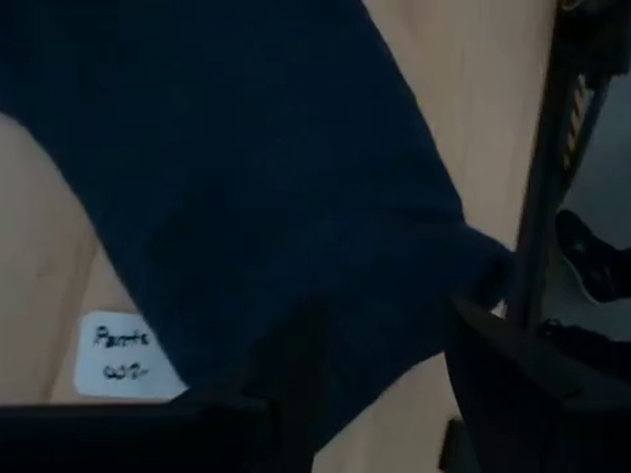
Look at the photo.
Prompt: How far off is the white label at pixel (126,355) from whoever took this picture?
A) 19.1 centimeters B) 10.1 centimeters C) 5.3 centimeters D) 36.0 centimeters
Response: A)

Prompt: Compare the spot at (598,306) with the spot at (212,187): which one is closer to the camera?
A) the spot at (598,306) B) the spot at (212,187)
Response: B)

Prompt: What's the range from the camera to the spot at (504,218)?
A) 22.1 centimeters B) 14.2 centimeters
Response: A)

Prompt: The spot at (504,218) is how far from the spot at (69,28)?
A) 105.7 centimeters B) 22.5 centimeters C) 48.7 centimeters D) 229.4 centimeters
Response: B)

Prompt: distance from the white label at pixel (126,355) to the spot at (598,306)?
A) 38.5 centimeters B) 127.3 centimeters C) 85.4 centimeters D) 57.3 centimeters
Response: B)

